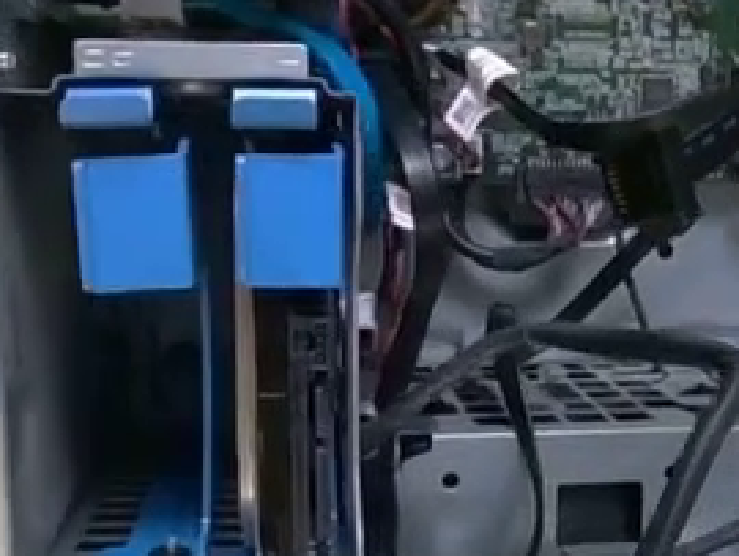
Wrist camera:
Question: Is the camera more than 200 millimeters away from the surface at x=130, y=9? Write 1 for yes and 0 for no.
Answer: 1

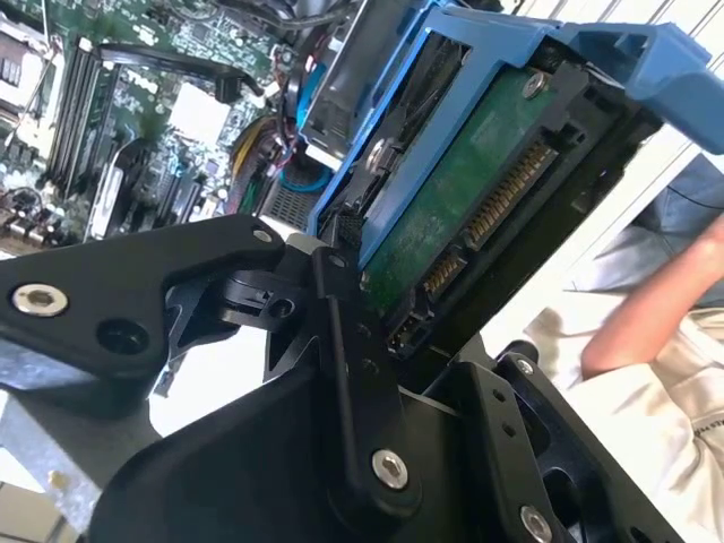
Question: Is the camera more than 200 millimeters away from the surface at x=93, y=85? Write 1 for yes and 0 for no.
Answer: 1

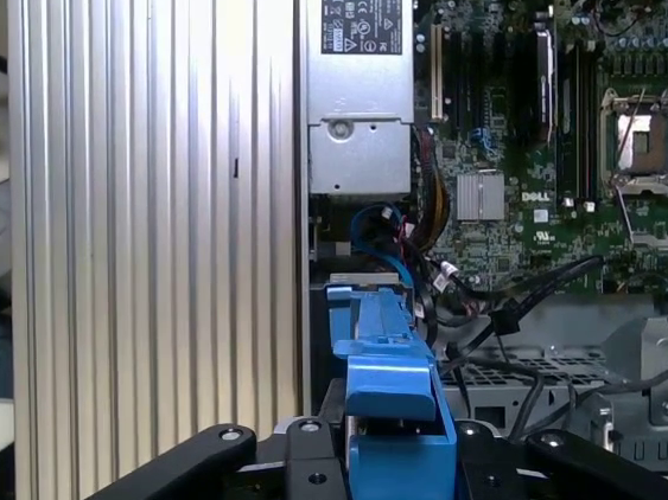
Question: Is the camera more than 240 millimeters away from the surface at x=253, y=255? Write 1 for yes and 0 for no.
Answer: 1

